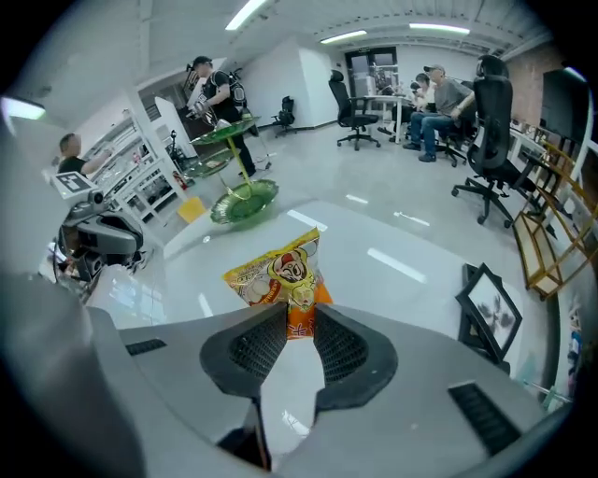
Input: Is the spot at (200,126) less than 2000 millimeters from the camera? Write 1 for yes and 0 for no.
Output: 0
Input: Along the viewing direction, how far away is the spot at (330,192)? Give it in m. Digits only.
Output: 1.201
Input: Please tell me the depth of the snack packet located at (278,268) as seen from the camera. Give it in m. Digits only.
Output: 0.106
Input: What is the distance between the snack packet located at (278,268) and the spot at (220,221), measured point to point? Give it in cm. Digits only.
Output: 37.0
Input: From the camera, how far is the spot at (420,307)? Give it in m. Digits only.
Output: 0.177
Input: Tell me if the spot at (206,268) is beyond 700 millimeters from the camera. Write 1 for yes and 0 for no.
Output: 0
